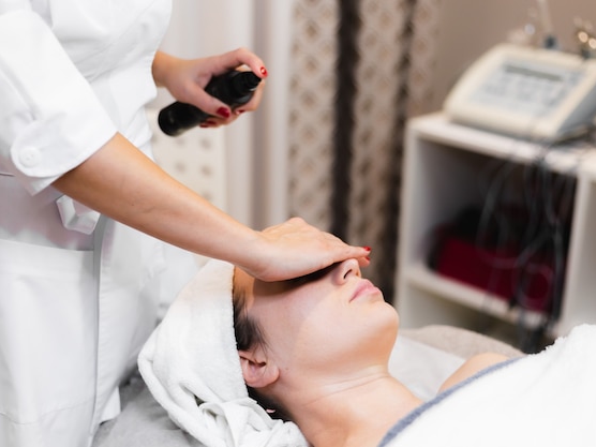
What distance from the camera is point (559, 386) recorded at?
104cm

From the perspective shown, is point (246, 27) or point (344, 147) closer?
point (246, 27)

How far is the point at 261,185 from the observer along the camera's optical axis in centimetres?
238

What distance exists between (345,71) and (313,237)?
148 cm

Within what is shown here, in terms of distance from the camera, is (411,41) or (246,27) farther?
(411,41)

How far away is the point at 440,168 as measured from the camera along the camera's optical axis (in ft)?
7.75

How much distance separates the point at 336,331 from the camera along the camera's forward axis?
115cm

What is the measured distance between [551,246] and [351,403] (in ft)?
4.12

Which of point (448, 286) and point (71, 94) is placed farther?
point (448, 286)

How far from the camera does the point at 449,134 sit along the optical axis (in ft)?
7.01

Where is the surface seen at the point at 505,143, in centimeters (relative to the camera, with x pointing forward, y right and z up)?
(207, 54, 21)

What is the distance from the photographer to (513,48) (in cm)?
224

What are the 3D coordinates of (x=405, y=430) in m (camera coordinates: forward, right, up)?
(0.98, 0.13, -0.25)

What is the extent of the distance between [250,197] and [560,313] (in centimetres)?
90

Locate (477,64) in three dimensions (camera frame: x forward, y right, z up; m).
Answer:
(2.24, 0.50, 0.44)

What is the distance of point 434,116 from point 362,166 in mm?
380

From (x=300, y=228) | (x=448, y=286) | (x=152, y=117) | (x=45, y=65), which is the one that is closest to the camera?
(x=45, y=65)

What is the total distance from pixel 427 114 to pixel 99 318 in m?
1.87

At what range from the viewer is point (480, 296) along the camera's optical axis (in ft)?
7.42

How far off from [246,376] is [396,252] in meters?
1.77

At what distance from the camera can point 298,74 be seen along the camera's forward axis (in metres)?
2.25

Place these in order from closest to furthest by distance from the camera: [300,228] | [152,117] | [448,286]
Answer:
[300,228]
[152,117]
[448,286]

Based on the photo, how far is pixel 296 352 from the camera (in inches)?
45.9
